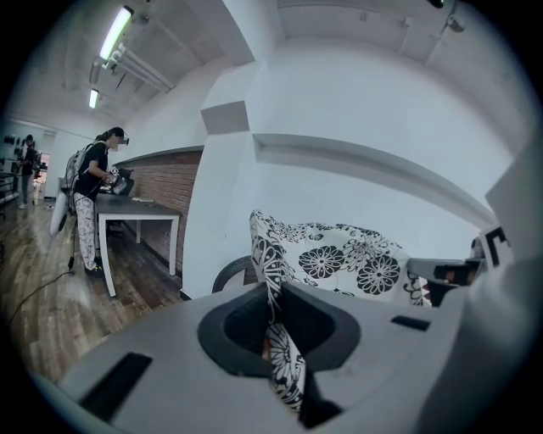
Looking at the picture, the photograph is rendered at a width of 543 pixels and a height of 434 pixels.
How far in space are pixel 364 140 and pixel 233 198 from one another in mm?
869

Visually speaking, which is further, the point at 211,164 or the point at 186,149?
the point at 186,149

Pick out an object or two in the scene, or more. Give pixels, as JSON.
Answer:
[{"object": "person", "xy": [89, 204]}, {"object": "fabric", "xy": [277, 330]}]

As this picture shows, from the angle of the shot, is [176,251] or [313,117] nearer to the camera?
[313,117]

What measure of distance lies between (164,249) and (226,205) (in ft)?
4.13

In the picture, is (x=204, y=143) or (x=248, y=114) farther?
(x=204, y=143)

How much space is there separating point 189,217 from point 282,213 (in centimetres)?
71.9

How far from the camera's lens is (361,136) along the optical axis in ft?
1.92

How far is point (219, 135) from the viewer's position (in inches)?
32.80

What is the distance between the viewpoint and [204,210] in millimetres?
847

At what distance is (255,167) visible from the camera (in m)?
0.93

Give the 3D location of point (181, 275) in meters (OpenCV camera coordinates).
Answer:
(-1.034, 0.663, 1.183)

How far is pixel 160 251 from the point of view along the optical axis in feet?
4.28

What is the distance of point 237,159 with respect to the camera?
777 mm

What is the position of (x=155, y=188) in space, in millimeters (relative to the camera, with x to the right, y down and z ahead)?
(-1621, -387, 1378)

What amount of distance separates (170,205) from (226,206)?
1.00 metres

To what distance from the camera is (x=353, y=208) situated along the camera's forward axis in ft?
2.43

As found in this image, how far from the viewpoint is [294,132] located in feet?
2.28
